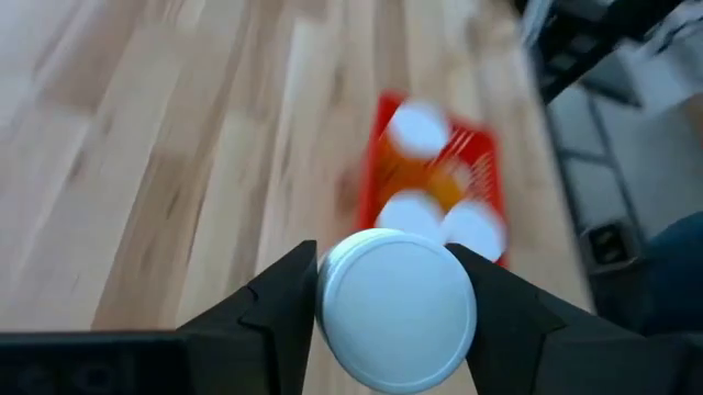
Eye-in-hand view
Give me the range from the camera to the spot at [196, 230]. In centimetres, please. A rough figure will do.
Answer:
25 centimetres
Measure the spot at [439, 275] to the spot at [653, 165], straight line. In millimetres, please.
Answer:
2760 millimetres
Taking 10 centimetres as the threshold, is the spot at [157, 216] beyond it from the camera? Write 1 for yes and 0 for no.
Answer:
1
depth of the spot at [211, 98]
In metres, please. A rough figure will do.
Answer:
0.30 metres
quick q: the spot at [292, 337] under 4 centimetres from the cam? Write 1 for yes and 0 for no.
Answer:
0
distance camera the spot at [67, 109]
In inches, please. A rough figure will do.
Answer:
10 inches
